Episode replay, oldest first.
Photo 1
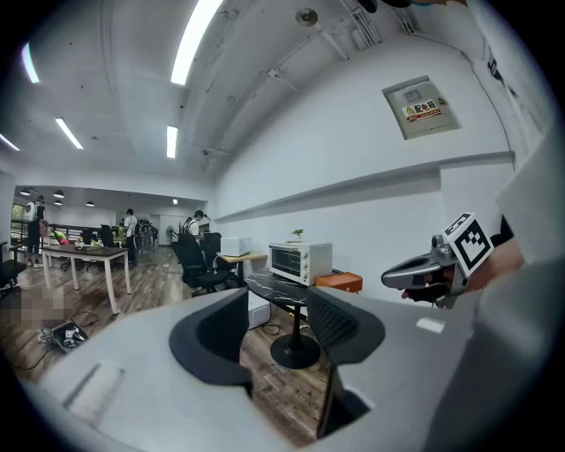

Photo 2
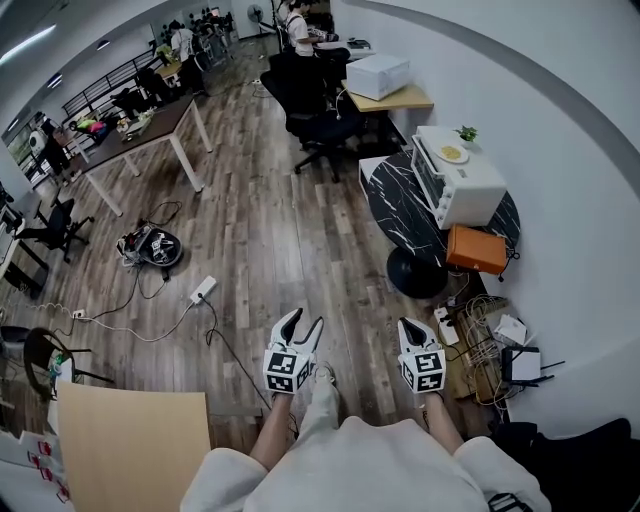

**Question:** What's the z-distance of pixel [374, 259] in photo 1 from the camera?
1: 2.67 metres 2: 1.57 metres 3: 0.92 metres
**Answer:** 3

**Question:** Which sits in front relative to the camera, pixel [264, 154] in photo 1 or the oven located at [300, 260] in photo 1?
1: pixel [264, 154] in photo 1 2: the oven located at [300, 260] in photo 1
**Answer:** 2

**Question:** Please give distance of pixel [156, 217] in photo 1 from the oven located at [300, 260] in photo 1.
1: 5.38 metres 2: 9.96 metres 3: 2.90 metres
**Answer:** 1

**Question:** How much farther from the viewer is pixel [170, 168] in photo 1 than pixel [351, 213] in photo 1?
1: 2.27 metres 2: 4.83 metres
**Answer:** 1

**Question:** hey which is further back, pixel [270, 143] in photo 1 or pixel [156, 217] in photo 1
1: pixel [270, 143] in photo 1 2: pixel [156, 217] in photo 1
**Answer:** 2

